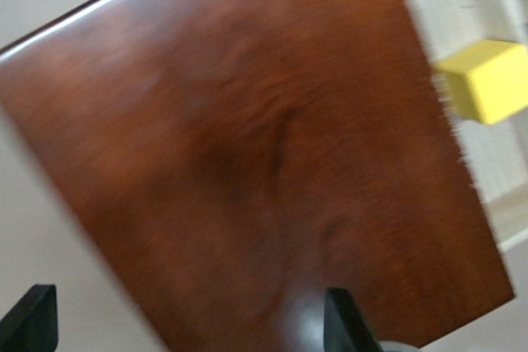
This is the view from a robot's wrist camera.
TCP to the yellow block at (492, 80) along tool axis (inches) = 8
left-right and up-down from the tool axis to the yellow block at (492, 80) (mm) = right: 219, then up: 81
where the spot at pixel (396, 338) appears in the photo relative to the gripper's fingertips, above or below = below
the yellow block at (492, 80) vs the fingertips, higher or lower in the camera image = higher
